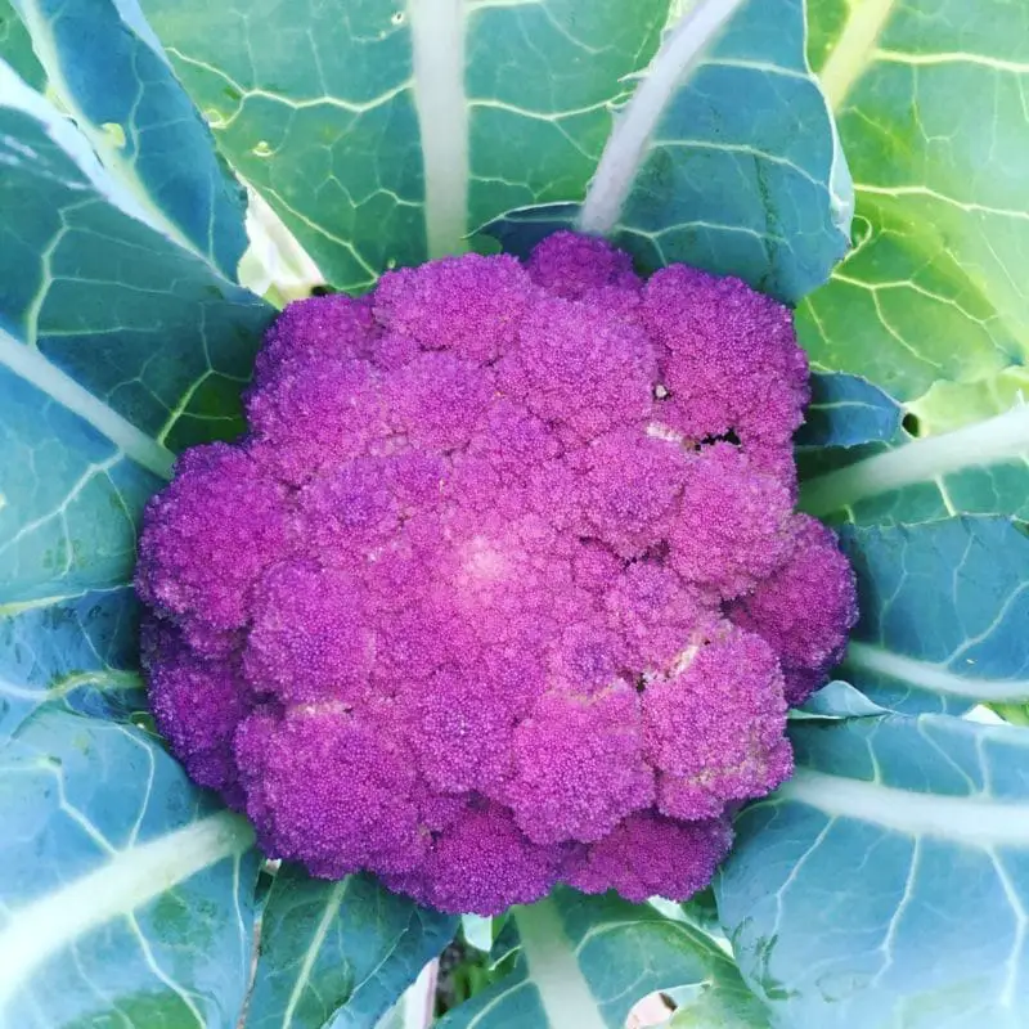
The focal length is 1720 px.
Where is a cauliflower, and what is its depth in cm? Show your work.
Position in the image: (502, 578)
Edge pixels: (188, 768), (805, 398)
Apparent span = √((805 - 188)² + (768 - 398)²) = 719 px
Real span ≈ 18.0 cm
Depth = focal length · real span / apparent span = 1720 · 18.0 / 719 = 43.1 cm
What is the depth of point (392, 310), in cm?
44.8
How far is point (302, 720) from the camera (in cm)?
42.4
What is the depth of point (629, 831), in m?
0.443
